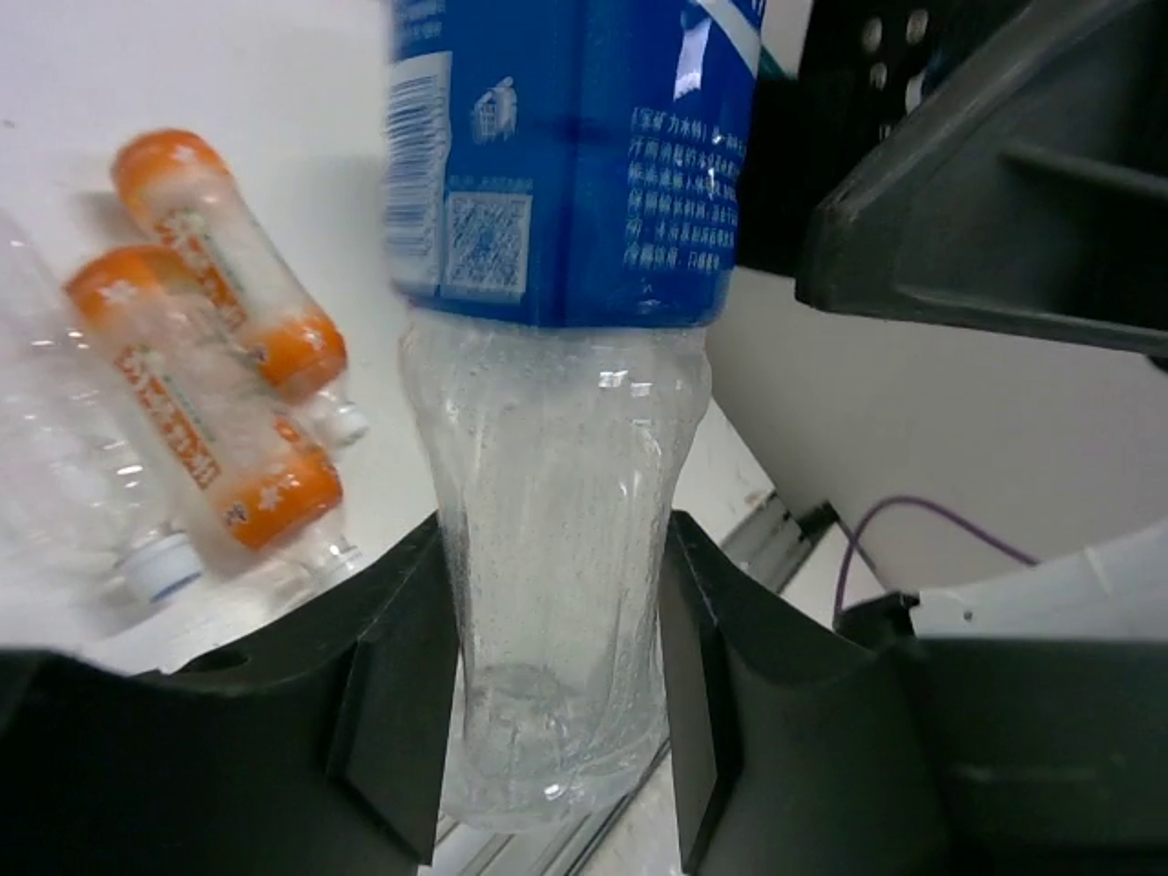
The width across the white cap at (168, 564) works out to 3 centimetres.
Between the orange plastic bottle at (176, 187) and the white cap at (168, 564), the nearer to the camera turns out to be the white cap.
